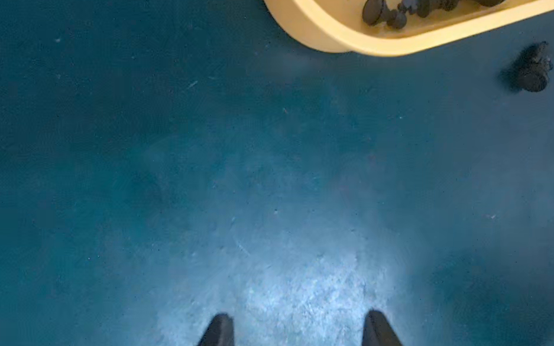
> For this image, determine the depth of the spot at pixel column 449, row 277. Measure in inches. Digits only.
9.3
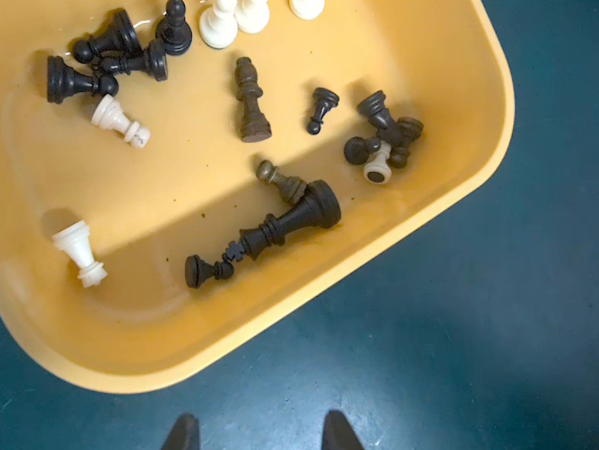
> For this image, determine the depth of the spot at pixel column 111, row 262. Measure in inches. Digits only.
7.8
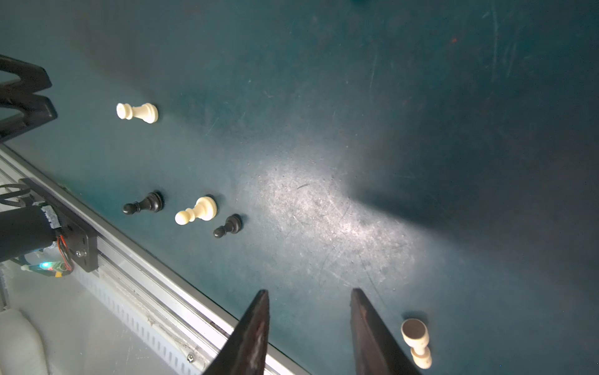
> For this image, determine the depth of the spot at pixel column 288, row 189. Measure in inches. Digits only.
6.7
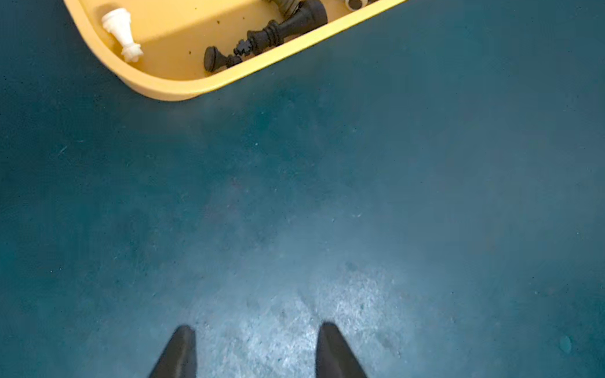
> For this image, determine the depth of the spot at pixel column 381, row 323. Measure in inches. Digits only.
11.0
